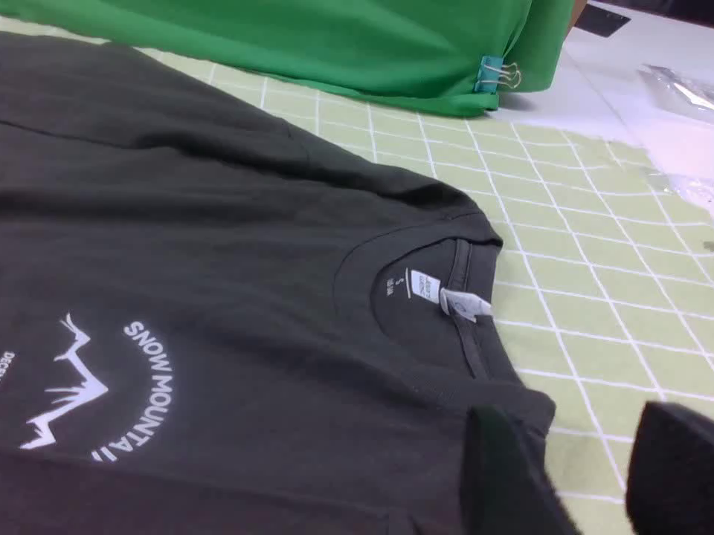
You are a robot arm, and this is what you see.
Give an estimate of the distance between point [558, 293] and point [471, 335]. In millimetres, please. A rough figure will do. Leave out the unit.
93
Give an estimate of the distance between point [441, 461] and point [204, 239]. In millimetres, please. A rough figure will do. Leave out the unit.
192
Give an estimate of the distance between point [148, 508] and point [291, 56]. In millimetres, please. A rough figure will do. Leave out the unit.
461
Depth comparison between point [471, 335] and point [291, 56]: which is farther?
point [291, 56]
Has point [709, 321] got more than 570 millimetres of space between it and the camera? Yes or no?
no
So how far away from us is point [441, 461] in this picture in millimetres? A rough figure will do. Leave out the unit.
300
